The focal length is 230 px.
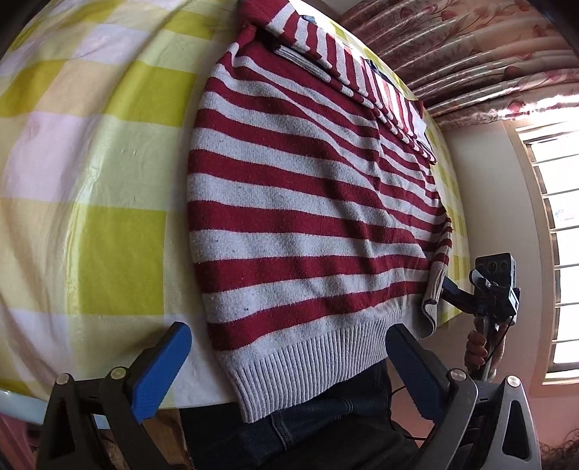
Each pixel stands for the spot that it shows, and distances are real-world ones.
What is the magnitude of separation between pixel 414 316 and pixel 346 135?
0.227 meters

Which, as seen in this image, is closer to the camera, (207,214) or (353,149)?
(207,214)

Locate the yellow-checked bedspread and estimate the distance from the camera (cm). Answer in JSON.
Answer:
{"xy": [102, 151], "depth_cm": 9.1}

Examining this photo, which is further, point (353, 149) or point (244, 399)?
point (353, 149)

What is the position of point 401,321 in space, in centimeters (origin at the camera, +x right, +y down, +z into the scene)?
(12.7, 9.5, 22.4)

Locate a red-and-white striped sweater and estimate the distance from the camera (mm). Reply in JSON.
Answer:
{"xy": [302, 203], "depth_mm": 165}

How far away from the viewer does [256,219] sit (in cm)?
14.4

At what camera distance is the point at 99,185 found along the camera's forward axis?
0.090m

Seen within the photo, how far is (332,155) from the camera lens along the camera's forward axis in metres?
0.179

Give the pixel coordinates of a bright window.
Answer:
(565, 237)

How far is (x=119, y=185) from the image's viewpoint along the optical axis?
0.097 m

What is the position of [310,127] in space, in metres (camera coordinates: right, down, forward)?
(0.017, -0.086, 0.170)

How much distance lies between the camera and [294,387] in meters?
0.139

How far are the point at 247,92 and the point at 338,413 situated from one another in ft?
1.227

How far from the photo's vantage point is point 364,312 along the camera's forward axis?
18.4 centimetres

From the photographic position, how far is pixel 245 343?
122mm

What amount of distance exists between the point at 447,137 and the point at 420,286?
651mm

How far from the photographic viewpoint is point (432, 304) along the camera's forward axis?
253 millimetres

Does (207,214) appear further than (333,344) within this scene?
No

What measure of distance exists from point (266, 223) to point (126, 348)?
11.2 centimetres
